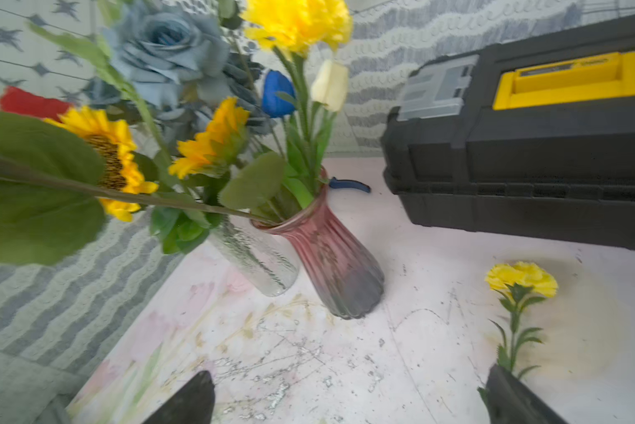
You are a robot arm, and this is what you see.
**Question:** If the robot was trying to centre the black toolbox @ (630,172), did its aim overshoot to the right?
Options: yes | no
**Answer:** no

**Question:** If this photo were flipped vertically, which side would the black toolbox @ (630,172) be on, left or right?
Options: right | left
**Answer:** right

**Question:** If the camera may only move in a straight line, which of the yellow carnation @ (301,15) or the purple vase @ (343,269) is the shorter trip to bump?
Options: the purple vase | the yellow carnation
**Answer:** the yellow carnation

